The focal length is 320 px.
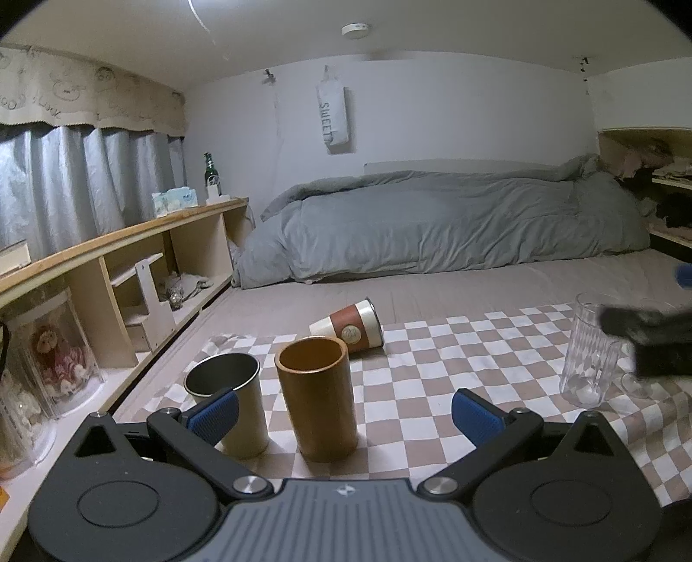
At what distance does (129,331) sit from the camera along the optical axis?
62.1cm

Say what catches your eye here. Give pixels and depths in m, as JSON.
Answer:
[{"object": "steel cup", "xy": [249, 419], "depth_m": 0.309}, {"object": "upright brown cup", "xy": [318, 397], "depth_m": 0.282}, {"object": "checked cloth", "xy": [453, 366], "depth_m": 0.448}, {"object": "red cup", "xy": [351, 327], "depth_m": 0.487}]

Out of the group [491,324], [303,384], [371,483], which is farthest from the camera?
[491,324]

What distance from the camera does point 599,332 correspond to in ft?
0.897

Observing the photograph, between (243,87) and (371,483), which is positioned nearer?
(371,483)

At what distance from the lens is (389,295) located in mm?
966

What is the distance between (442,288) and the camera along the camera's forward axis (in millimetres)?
962

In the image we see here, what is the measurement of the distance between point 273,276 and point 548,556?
1.123 m

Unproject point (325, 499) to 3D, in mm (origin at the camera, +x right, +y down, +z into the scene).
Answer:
(-4, 37, 57)

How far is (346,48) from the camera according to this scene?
3.508ft

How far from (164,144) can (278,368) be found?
1.385m

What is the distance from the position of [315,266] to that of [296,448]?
0.820 meters

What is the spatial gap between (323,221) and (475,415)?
1097 mm

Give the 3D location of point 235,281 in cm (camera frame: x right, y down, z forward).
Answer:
(-39.5, -11.7, 110.4)

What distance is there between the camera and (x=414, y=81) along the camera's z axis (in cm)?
119.1

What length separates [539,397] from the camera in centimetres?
35.2

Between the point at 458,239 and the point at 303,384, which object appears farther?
the point at 458,239

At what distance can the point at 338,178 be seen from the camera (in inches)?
51.33
